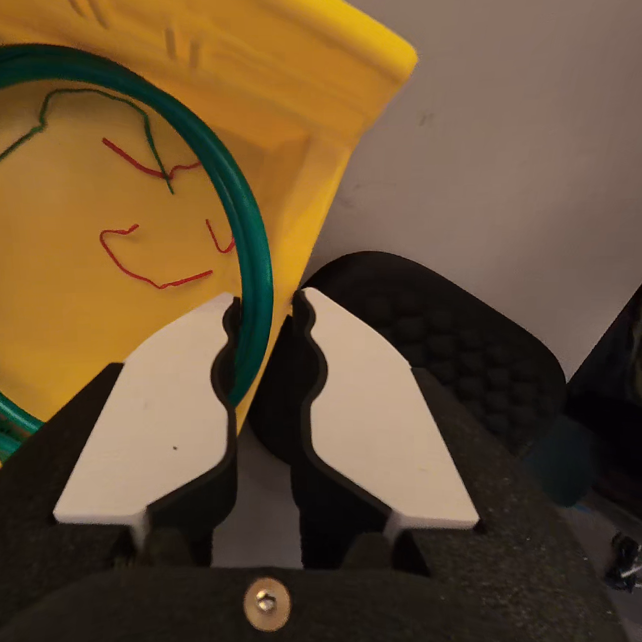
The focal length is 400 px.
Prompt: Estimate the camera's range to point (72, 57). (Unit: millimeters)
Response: 120 mm

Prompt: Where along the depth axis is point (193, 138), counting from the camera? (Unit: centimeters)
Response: 12.2 cm

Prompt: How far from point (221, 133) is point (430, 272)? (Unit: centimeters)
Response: 11.8 cm

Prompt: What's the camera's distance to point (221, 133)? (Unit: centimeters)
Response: 15.8 cm

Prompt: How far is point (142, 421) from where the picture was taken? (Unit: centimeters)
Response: 7.5 cm

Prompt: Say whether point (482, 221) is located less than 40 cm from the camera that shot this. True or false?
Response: true

